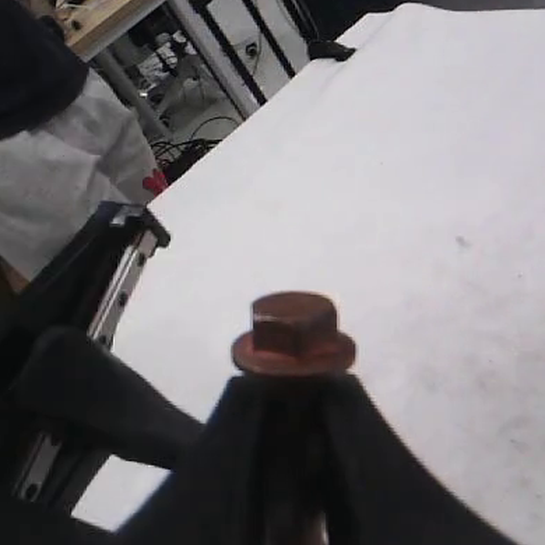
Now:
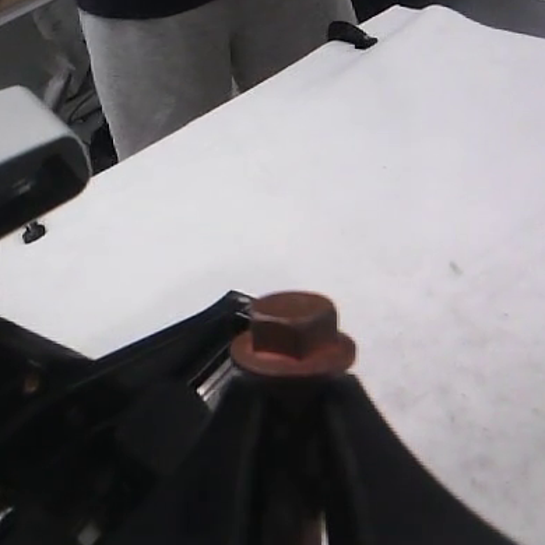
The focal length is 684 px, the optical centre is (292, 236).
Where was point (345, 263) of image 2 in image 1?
[356, 260]
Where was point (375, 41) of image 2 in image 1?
[354, 50]
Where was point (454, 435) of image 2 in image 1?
[486, 401]
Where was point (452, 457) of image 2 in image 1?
[487, 423]
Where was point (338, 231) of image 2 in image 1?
[345, 232]
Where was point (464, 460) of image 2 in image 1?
[500, 423]
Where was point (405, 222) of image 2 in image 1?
[408, 210]
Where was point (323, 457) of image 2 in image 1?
on the gripper
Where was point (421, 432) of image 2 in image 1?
[453, 405]
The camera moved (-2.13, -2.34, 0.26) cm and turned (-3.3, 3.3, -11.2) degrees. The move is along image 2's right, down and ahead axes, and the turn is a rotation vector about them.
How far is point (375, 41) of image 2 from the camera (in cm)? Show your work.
In image 1: (354, 50)
Lens distortion: small
Corrected for the turn = (354, 50) rotated by (3.3, -3.3, 11.2) degrees = (355, 20)
Disparity in y = 20 - 41 = -21 px
Pixels from centre = 20 - 236 = -216 px
Depth = (focal length * move down - pixels from centre * move ahead) / disparity = (684 * (-2.34) - (-216) * 0.26) / (-21) = (-1600.56 - (-56.16)) / (-21) = -1544.4 / (-21) = 73.5 cm
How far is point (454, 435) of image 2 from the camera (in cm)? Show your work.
In image 1: (486, 401)
Lens distortion: small
Corrected for the turn = (486, 401) rotated by (3.3, -3.3, 11.2) degrees = (411, 388)
Disparity in y = 388 - 435 = -47 px
Pixels from centre = 388 - 236 = 152 px
Depth = (focal length * move down - pixels from centre * move ahead) / disparity = (684 * (-2.34) - 152 * 0.26) / (-47) = (-1600.56 - 39.52) / (-47) = -1640.08 / (-47) = 34.9 cm
